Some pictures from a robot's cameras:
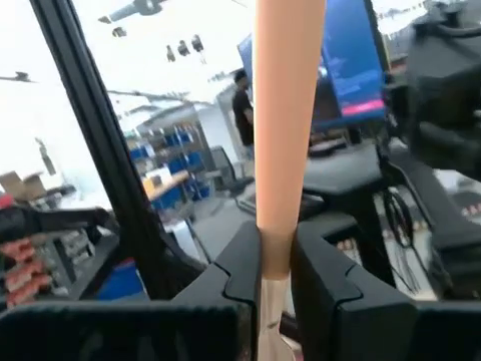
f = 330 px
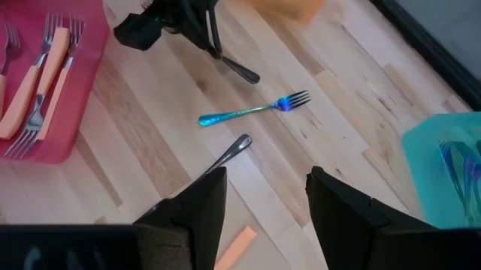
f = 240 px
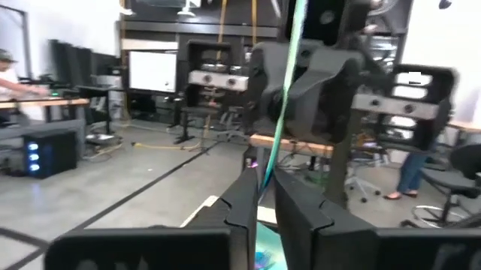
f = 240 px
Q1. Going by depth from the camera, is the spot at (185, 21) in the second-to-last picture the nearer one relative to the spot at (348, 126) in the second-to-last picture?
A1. yes

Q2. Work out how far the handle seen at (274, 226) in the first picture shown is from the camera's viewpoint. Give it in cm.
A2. It's roughly 9.1 centimeters from the lens.

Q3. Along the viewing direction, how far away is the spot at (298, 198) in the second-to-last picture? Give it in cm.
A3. It's 35.3 centimeters away.

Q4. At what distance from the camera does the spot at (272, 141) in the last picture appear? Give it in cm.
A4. Looks like 196.7 centimeters.

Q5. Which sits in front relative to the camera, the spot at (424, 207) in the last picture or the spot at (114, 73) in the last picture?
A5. The spot at (424, 207) in the last picture.

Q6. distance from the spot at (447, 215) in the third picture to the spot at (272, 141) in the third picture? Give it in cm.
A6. Straight line: 178.1 centimeters.

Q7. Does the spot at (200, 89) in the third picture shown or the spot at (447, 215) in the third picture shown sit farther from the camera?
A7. The spot at (447, 215) in the third picture shown sits farther back.

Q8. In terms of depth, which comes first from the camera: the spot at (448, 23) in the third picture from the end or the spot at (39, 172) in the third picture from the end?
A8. The spot at (448, 23) in the third picture from the end is nearer the lens.

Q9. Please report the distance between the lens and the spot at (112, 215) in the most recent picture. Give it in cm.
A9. 215.1 centimeters, roughly.

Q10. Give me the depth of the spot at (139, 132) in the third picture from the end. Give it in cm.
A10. Roughly 494.2 centimeters.

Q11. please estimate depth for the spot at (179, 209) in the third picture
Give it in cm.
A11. 237.0 centimeters.

